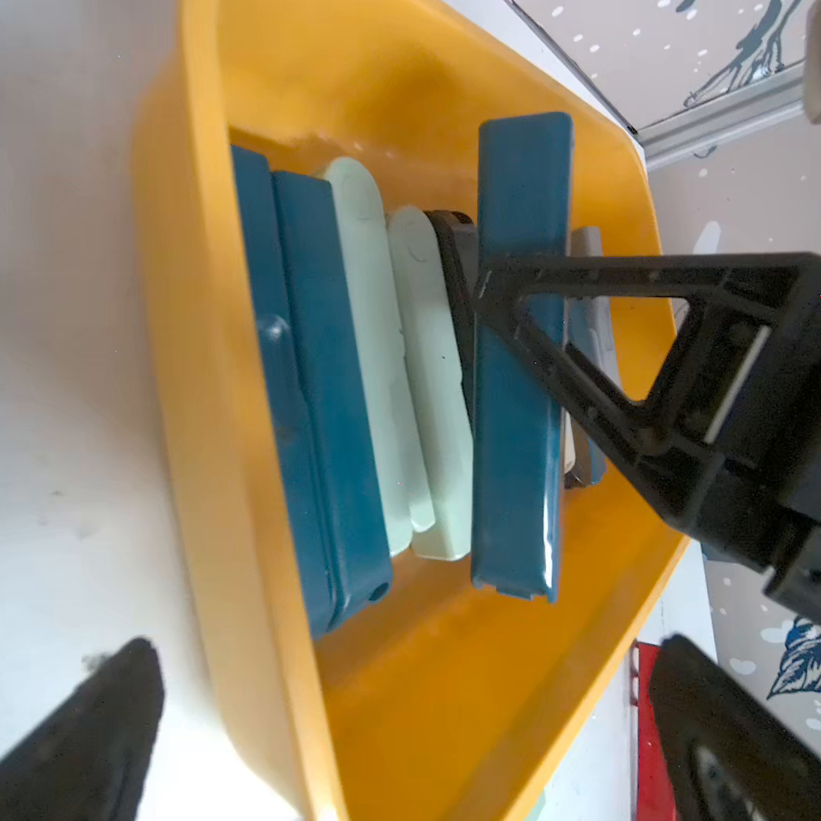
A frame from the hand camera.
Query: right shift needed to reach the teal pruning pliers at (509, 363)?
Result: yep
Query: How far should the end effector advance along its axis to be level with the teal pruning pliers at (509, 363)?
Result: 81 mm
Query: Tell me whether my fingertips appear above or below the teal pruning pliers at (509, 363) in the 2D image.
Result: below
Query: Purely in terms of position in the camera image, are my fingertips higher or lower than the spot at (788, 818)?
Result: higher
